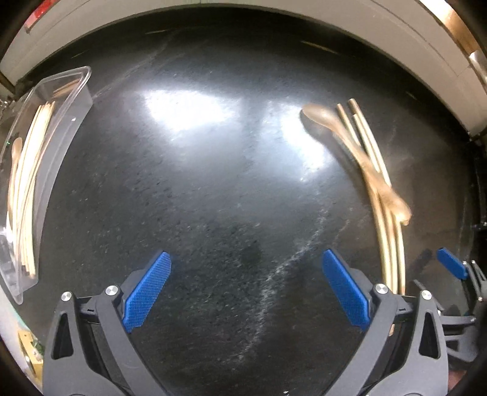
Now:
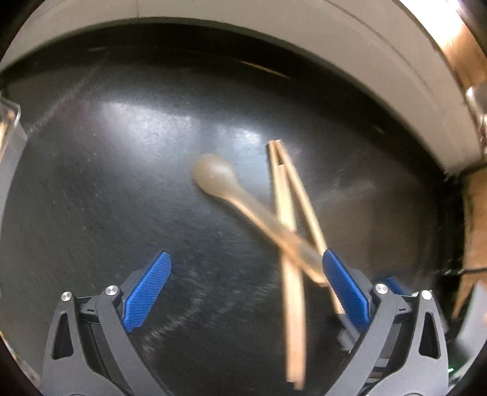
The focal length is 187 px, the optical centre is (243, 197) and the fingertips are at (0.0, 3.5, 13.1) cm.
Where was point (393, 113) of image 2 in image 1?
[419, 79]
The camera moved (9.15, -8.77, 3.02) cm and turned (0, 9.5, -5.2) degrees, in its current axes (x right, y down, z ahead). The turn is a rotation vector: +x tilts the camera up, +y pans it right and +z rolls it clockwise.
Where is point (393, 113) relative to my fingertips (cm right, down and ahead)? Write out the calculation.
In image 1: (419, 79)
Lens distortion: too large to triangulate
Depth by eye ≈ 18.0 cm
Right of the camera ≈ 21.3 cm
Down from the camera ≈ -12.0 cm
From the fingertips = (right, down, depth) − fingertips = (21.3, -12.0, 18.0) − (0.0, 3.5, 13.1) = (21.3, -15.5, 4.9) cm
Between the fingers? no
